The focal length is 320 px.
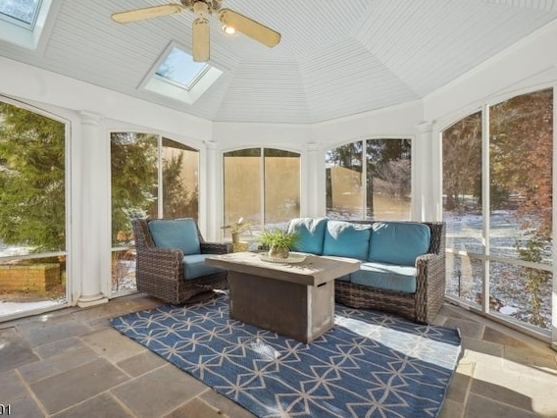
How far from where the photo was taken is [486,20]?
9.64 feet

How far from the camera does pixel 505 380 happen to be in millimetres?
2210

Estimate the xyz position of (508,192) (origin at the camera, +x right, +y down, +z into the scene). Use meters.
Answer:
(2.33, -0.16, 3.25)

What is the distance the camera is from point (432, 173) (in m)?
4.30

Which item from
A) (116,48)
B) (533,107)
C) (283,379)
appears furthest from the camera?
(116,48)

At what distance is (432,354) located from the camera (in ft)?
8.29

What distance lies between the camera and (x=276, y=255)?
314 centimetres

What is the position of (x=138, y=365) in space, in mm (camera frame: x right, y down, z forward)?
(-1053, 1176, 2361)

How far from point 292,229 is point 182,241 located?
1.58 metres

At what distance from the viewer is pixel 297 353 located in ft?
8.31

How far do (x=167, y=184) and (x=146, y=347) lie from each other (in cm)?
268

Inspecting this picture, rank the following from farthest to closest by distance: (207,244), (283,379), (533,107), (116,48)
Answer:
(207,244)
(116,48)
(533,107)
(283,379)

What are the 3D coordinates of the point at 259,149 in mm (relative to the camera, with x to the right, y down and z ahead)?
(-336, -1030, 5491)

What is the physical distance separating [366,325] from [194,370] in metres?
1.69

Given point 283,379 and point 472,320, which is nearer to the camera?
point 283,379

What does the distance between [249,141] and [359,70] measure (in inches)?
82.2

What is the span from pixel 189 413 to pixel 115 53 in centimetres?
369

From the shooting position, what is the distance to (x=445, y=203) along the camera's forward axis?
13.6 feet

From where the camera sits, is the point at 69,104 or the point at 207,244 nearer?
the point at 69,104

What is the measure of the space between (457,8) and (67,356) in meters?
4.53

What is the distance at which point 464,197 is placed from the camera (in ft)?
12.5

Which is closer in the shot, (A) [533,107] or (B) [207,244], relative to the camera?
(A) [533,107]

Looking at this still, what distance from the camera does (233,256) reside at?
3423 millimetres
